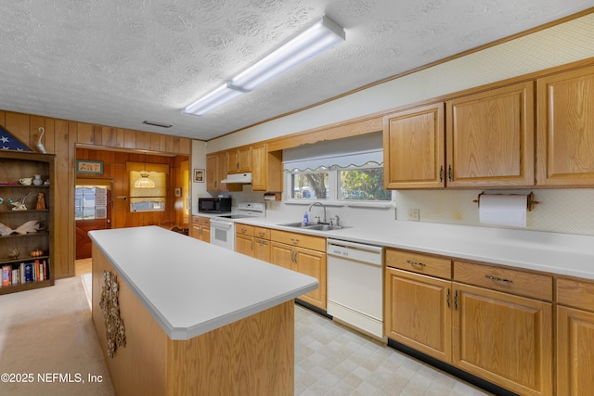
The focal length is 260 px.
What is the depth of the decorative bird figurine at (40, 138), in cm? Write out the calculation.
Edge pixels: (40, 126), (42, 153)
True span ~ 37.9 cm
Span in pixels = sqrt((42 - 40)**2 + (153 - 126)**2) = 27 px
Depth = focal length * true span / span in pixels = 260 * 37.9 / 27 = 365.0 cm
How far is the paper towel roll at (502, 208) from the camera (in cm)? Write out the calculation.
Edge pixels: (478, 210), (527, 210)
True span ~ 35.4 cm
Span in pixels = 527 - 478 = 49 px
Depth = focal length * true span / span in pixels = 260 * 35.4 / 49 = 187.8 cm
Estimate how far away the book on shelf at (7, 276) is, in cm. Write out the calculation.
Edge pixels: (6, 265), (6, 286)
True span ~ 28.0 cm
Span in pixels = 286 - 265 = 21 px
Depth = focal length * true span / span in pixels = 260 * 28.0 / 21 = 346.7 cm
